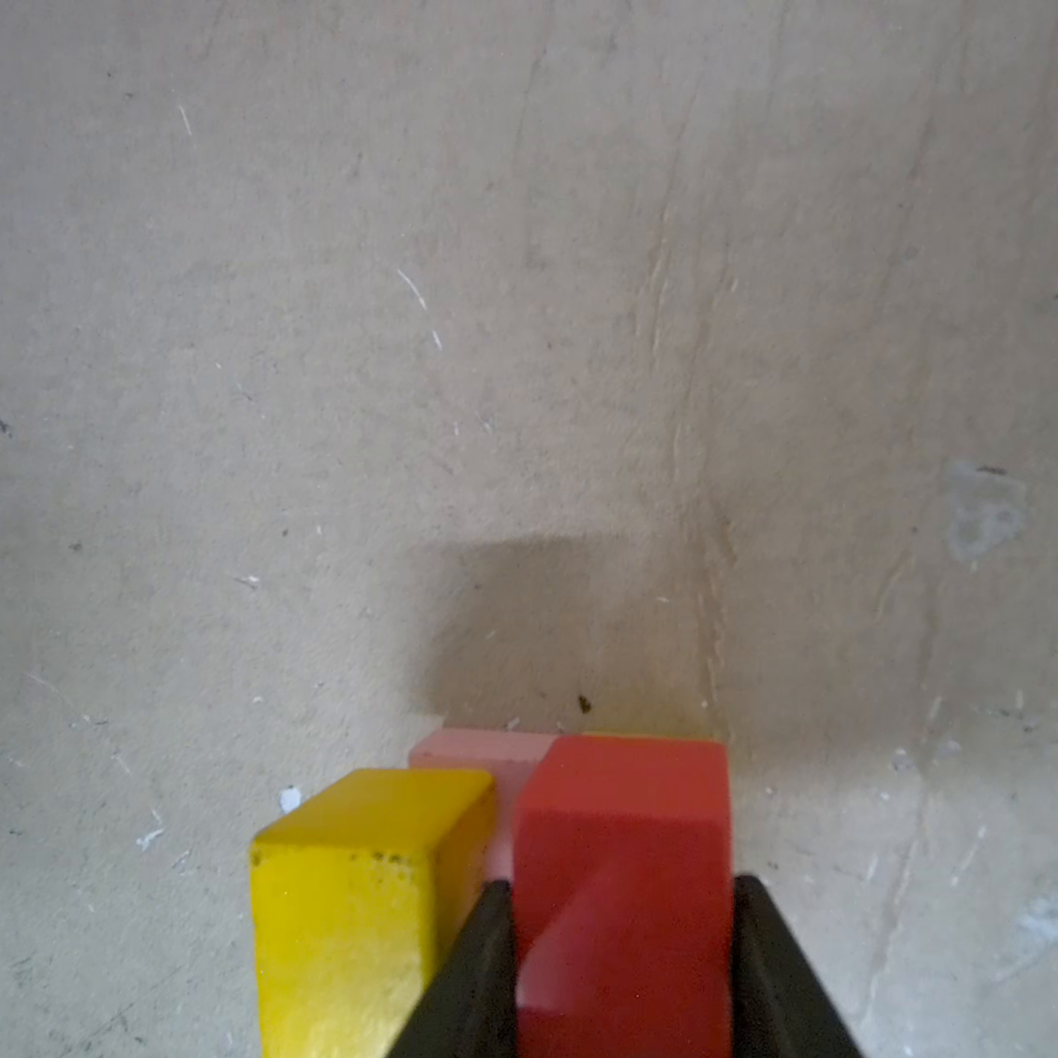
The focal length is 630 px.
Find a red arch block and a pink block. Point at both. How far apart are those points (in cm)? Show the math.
Red arch block: at (621, 846), depth ≈ 8.2 cm
Pink block: at (502, 753), depth ≈ 12.0 cm
Gap across the image ≈ 2.2 cm
Depth gap = 12.0 - 8.2 = 3.8 cm
Distance = √(gap across the image² + depth gap²) = √(2.2² + 3.8²) = 4.4 cm
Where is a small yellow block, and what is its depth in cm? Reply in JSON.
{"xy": [366, 869], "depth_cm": 8.8}
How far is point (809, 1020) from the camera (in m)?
0.07
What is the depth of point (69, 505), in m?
0.14
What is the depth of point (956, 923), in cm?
12.0
